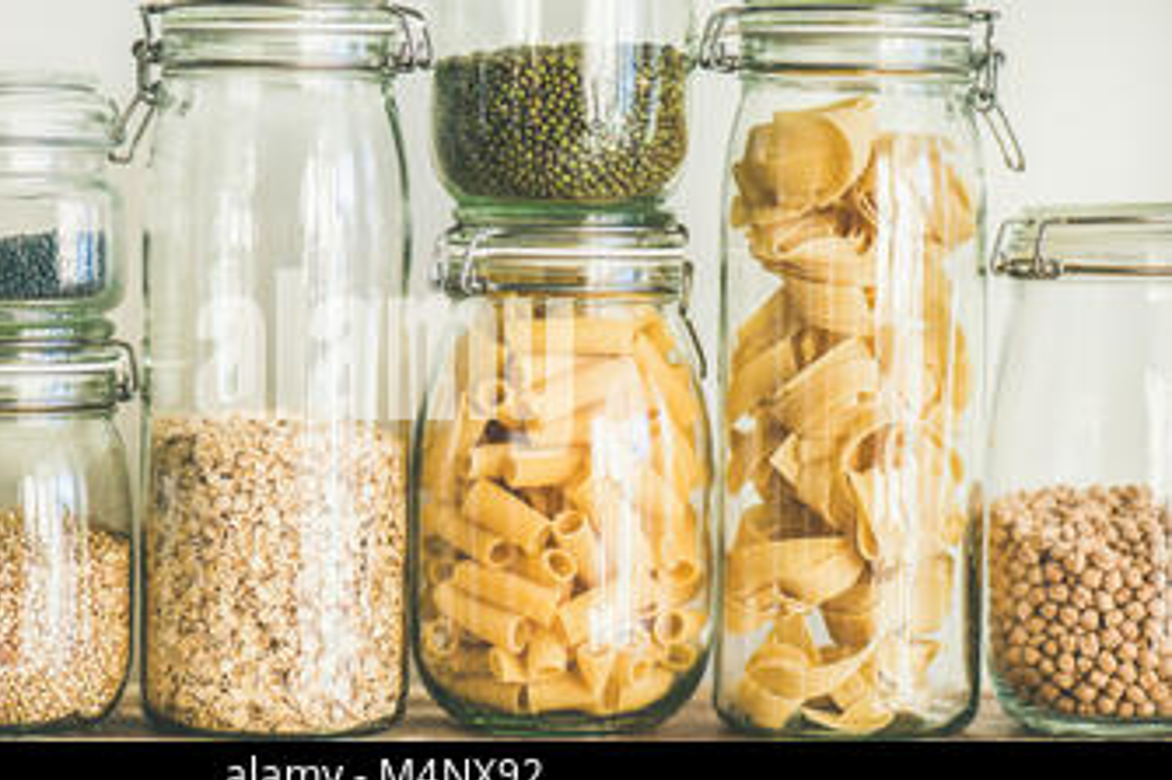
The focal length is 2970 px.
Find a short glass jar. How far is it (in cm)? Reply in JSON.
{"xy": [565, 484], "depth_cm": 102.0}
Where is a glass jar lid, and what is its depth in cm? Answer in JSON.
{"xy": [565, 260], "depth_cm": 103.8}
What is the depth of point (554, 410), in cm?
102.0
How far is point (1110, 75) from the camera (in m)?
1.168
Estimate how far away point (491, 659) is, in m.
1.026
